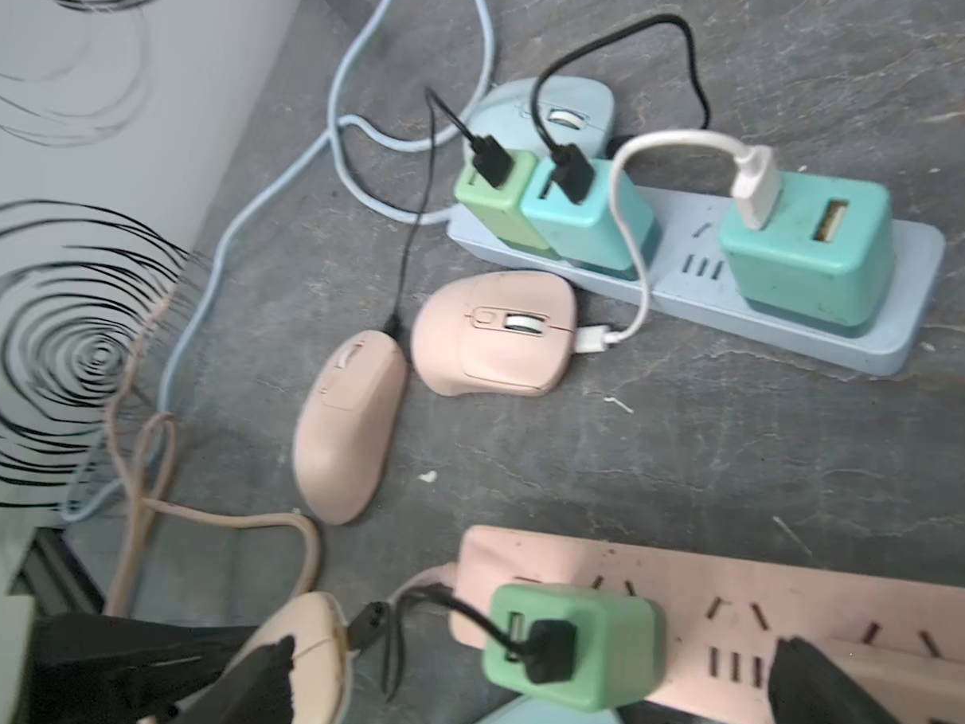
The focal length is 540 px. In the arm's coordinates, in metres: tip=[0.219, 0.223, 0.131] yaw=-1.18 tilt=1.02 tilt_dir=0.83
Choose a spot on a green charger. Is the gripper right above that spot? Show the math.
Green charger: pixel (617, 628)
Where the gripper would land: (712, 648)
Error right in the image ≈ -0.013 m
Error up in the image ≈ 0.005 m
Image right, in the arm's axes = (cos(yaw), sin(yaw)) = (cos(-1.18), sin(-1.18)) = (0.381, -0.925)
Image up, in the arm's axes = (-sin(yaw), cos(yaw)) = (0.925, 0.381)
Move = error right × image right + error up × image up = -0.013 × (0.381, -0.925) + 0.005 × (0.925, 0.381) = (0.000, 0.014) m
Goal = tip + move = (0.219, 0.223) + (0.000, 0.014) = (0.219, 0.237) m
Length of the move = √(0.000² + 0.014²) = 0.014 m
Lined up (within 0.02 m)? 0.014 < 0.02, so yes
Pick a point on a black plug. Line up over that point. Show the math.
Black plug: pixel (552, 653)
Where the gripper would land: (712, 648)
Error right in the image ≈ -0.024 m
Error up in the image ≈ 0.000 m
Image right, in the arm's axes = (cos(yaw), sin(yaw)) = (cos(-1.18), sin(-1.18)) = (0.381, -0.925)
Image up, in the arm's axes = (-sin(yaw), cos(yaw)) = (0.925, 0.381)
Move = error right × image right + error up × image up = -0.024 × (0.381, -0.925) + 0.000 × (0.925, 0.381) = (-0.009, 0.022) m
Goal = tip + move = (0.219, 0.223) + (-0.009, 0.022) = (0.210, 0.245) m
Length of the move = √((-0.009)² + 0.022²) = 0.024 m
Already lined up (within 0.02 m)? 0.024 ≥ 0.02, so no
